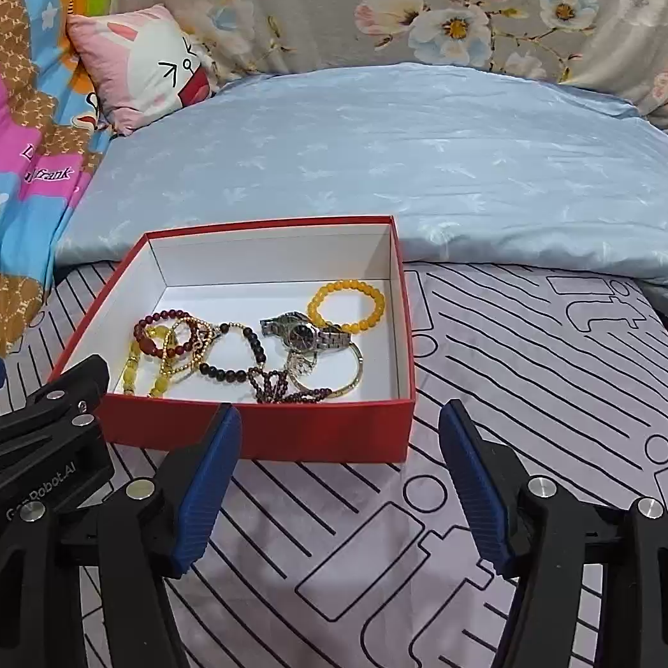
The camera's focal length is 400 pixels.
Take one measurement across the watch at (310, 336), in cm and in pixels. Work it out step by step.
Actual size ≈ 6.7 cm
Edge pixels: (263, 319), (341, 348)
Apparent size = √((341 - 263)² + (348 - 319)²) = 83 px
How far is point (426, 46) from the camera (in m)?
0.864
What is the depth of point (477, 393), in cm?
25.8
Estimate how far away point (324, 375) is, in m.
0.280
